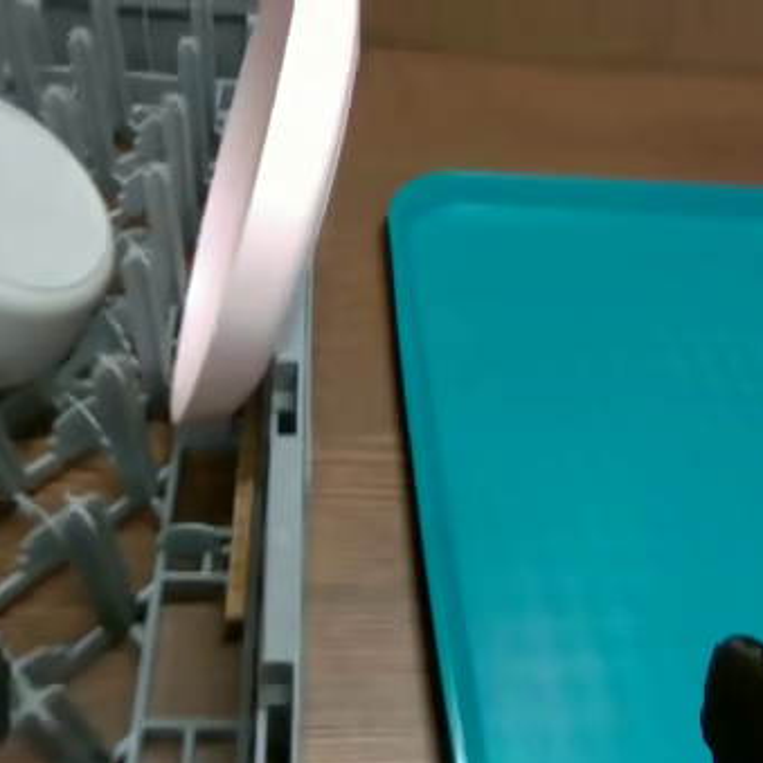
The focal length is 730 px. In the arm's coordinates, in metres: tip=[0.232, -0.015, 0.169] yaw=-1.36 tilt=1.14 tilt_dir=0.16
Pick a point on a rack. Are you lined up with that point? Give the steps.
Rack: at (201, 674)
Going straight down, the gripper lands: below the picture
Offset right in the picture ≈ -0.035 m
Offset up in the picture ≈ 0.057 m
Picture right, in the arm's axes = (cos(yaw), sin(yaw)) = (cos(-1.36), sin(-1.36)) = (0.209, -0.978)
Picture up, in the arm's axes = (-sin(yaw), cos(yaw)) = (0.978, 0.209)
Move = offset right × picture right + offset up × picture up = -0.035 × (0.209, -0.978) + 0.057 × (0.978, 0.209) = (0.048, 0.046) m
Target = tip + move = (0.232, -0.015) + (0.048, 0.046) = (0.280, 0.031) m
Length of the move = √(0.048² + 0.046²) = 0.066 m
Lined up (within 0.02 m)? 0.066 ≥ 0.02, so no
